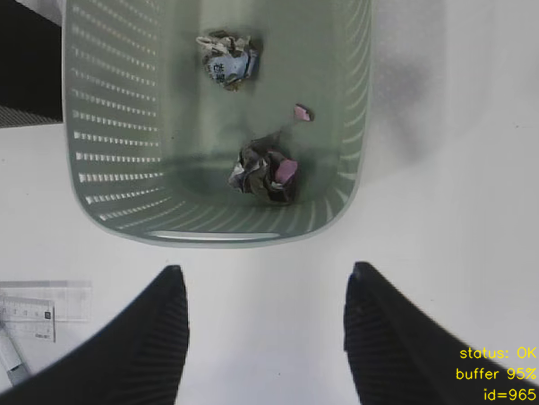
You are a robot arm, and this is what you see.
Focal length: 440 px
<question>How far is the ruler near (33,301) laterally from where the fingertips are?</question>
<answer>16.2 cm to the left or so.</answer>
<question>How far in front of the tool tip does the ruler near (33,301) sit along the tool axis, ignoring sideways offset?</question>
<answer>Looks like 16.0 cm.</answer>
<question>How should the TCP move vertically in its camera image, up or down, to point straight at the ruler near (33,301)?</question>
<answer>Nudge it down.</answer>
